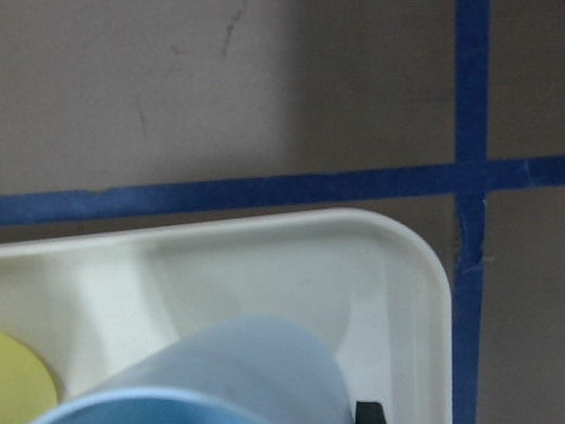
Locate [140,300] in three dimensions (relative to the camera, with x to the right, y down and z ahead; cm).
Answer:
(-4.8, 3.0, 19.1)

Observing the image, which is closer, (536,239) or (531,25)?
(531,25)

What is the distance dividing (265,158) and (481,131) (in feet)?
0.226

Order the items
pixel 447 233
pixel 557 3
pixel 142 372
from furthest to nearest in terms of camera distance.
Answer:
1. pixel 447 233
2. pixel 557 3
3. pixel 142 372

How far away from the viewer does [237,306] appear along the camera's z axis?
191 millimetres

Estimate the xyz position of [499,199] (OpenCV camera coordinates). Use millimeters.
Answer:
(72, -4, 182)

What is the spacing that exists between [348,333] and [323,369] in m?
0.029

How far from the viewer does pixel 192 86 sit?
17.2cm

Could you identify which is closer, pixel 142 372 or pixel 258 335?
pixel 142 372

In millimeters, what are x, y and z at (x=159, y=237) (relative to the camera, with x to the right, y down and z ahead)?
(-40, 9, 184)

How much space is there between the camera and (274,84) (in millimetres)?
171

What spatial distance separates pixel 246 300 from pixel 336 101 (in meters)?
0.073

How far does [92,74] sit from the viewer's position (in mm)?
171

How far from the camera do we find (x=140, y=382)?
0.423ft

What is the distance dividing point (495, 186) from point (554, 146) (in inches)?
0.87

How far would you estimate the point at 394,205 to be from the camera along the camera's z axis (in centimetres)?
18.3

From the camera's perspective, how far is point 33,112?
175 millimetres

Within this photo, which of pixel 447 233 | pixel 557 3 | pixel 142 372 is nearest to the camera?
pixel 142 372

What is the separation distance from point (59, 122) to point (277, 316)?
0.308 ft

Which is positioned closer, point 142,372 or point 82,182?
point 142,372

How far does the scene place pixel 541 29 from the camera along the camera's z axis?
165mm

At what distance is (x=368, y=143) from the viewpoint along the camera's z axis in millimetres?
176
